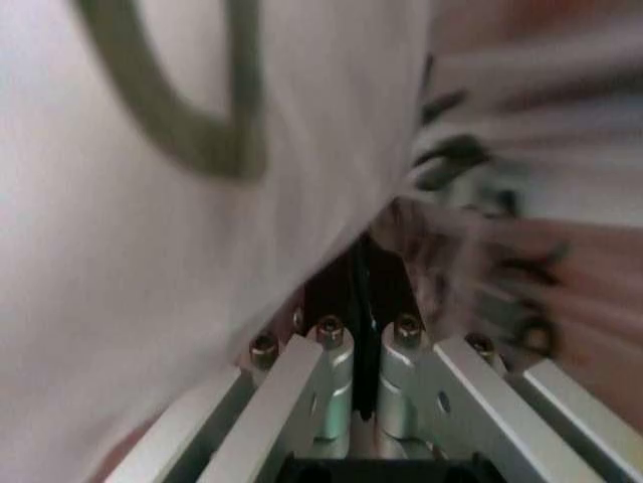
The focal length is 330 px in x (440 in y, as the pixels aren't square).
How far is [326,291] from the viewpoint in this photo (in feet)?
0.35

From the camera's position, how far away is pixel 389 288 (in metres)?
0.11
